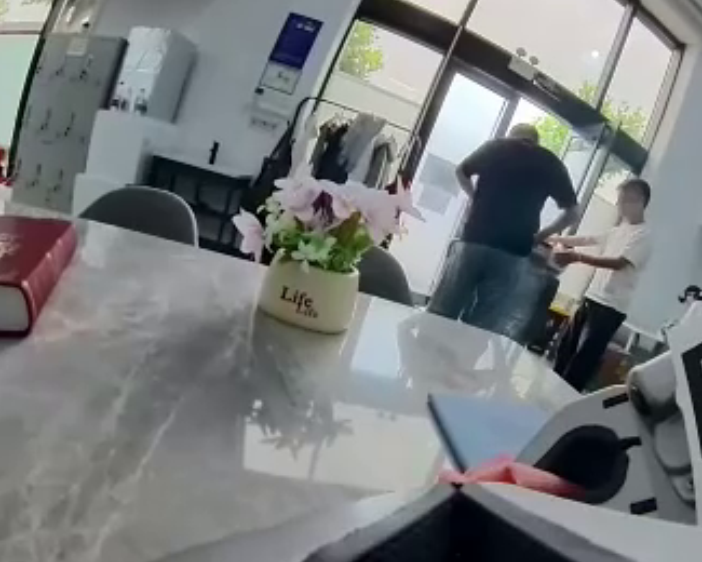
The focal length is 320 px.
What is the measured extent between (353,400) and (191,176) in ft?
9.628

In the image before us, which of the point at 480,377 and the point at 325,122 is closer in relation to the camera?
the point at 480,377

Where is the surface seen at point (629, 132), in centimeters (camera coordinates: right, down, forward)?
(309.9, -191.3, 281.4)

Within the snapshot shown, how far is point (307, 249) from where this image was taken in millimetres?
350

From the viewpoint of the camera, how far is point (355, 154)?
2635mm

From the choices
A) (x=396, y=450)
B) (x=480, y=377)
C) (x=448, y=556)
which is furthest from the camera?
(x=480, y=377)

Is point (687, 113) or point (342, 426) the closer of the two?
point (342, 426)

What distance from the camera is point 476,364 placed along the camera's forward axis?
1.482 feet

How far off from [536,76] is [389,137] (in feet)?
5.741

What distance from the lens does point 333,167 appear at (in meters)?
2.695

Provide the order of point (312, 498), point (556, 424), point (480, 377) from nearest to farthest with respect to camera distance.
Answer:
point (556, 424) → point (312, 498) → point (480, 377)

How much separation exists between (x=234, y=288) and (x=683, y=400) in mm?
502

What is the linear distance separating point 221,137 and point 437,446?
3.144 meters

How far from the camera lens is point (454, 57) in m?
2.801

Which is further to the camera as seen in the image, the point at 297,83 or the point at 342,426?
the point at 297,83

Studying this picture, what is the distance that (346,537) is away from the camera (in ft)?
0.197

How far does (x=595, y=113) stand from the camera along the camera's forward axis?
2.743 metres

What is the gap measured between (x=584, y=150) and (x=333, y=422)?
363.5 centimetres

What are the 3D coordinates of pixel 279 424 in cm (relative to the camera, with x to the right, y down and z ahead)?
(-5.8, 10.7, 24.1)

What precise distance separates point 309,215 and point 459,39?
3.444 metres

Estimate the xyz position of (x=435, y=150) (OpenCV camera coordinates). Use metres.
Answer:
(0.771, -1.306, 3.079)

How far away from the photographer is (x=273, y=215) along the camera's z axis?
369 millimetres

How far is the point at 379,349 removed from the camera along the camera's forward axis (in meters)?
0.420
